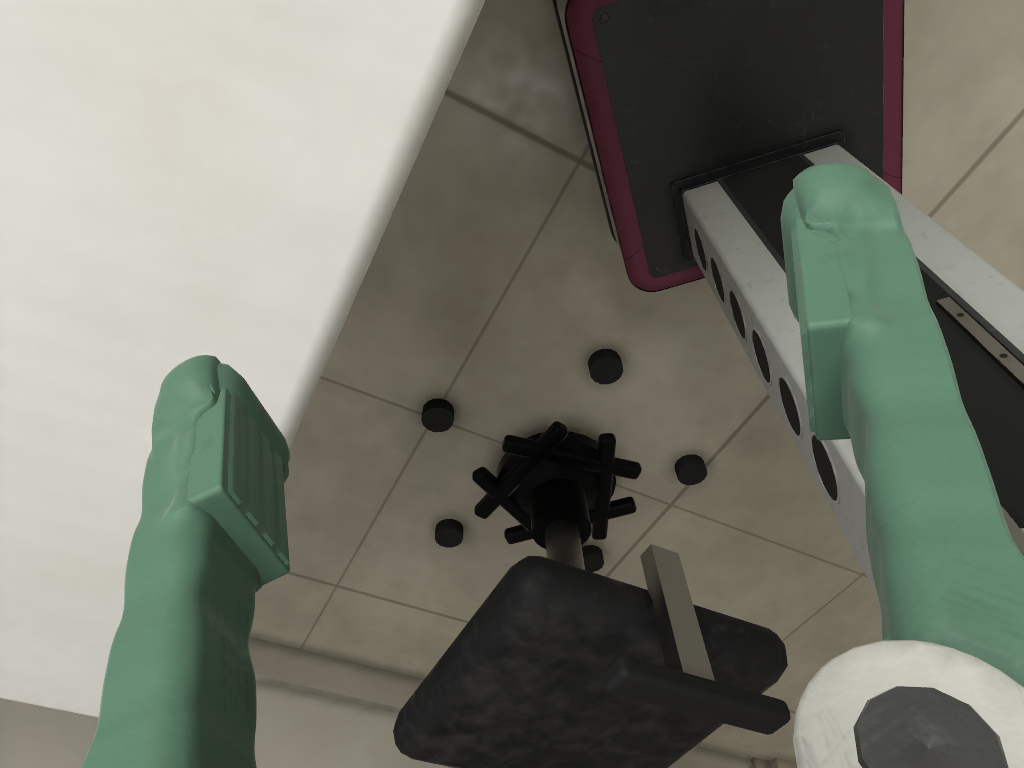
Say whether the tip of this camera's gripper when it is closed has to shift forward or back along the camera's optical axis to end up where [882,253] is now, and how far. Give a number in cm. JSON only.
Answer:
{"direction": "back", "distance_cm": 3.5}

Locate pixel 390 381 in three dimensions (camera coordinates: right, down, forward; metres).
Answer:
(-0.242, -0.005, 1.412)

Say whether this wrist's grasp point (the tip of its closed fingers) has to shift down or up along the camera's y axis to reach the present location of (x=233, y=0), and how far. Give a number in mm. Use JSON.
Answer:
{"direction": "up", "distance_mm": 174}

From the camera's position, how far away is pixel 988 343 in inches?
21.70

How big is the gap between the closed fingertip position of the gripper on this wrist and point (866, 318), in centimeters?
6.4

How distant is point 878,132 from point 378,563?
54.12 inches

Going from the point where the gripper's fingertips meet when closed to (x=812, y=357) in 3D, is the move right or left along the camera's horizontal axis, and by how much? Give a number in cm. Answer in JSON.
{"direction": "right", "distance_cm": 4.1}

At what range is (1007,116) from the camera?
1.146 metres

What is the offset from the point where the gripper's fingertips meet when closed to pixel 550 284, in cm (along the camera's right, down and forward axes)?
(7.1, -17.1, 116.1)

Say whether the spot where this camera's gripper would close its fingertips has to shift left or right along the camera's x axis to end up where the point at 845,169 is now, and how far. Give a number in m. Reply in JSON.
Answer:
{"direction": "right", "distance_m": 0.052}

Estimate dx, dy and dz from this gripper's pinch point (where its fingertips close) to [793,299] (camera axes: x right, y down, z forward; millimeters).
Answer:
(50, -4, -11)

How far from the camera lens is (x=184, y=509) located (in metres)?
0.105

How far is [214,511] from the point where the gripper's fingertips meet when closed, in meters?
0.060

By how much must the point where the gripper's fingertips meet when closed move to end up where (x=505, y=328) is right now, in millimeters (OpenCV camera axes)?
(-12, -95, 1213)

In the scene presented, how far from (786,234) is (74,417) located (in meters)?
0.507

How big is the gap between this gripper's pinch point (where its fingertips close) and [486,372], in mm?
1273

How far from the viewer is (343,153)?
1.268 ft

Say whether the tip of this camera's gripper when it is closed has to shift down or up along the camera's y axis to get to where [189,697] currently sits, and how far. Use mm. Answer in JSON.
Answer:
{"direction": "down", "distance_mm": 46}

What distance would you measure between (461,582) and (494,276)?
34.01 inches

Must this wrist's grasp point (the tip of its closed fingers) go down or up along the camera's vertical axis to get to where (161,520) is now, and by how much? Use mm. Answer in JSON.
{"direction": "down", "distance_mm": 31}
